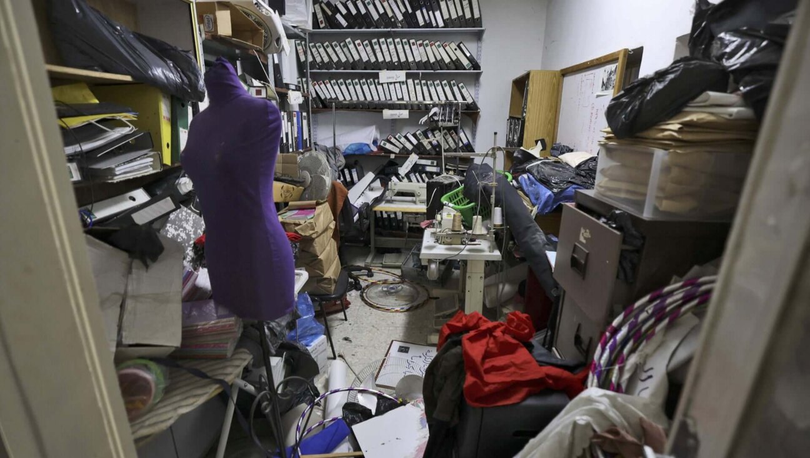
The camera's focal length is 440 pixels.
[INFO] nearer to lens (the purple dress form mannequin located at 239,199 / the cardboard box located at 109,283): cardboard box
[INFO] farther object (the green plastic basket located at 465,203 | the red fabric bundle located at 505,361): green plastic basket
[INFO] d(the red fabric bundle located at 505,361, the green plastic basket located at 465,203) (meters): 1.48
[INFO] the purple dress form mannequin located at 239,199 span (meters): 0.84
